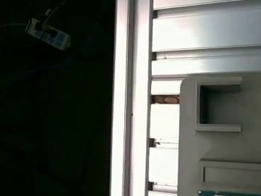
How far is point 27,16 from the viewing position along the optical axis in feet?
4.331

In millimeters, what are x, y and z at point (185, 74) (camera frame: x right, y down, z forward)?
(43, -18, 232)

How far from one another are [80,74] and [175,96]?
3.199 feet

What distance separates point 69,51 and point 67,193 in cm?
59.0

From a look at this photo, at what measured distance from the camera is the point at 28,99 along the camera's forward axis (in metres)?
1.266

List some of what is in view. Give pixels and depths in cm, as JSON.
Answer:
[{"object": "small white connector", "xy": [49, 32], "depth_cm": 126.3}]

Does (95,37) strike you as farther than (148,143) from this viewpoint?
Yes

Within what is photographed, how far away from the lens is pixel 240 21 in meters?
0.219

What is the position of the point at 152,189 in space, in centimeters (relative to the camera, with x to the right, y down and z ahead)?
(1.8, 7.6, 23.2)

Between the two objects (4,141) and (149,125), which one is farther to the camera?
(4,141)

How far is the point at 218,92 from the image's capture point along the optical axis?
21.1 cm

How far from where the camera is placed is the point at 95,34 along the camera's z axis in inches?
45.80

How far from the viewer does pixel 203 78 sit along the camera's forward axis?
0.207 metres

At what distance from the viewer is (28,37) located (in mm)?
1305

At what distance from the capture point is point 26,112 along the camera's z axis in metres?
1.265

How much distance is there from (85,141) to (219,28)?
0.966 meters

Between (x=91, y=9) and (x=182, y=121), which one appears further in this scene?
(x=91, y=9)

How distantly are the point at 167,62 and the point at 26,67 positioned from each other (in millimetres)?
1171
